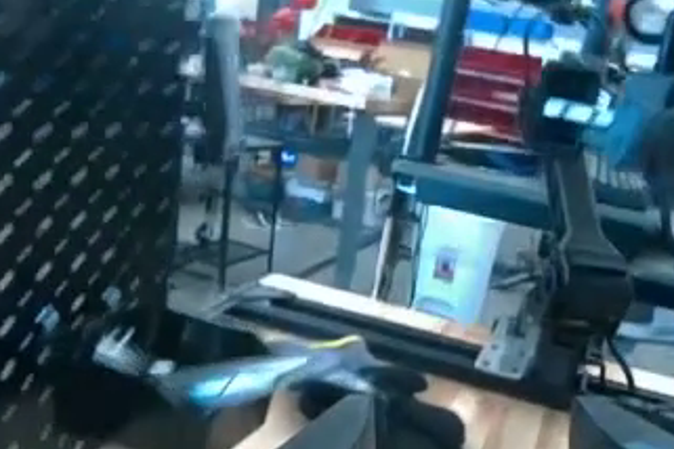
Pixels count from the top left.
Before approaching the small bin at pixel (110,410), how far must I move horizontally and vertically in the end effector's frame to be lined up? left by 6.9 inches and down by 4.9 inches
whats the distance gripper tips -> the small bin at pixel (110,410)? 12.5 inches
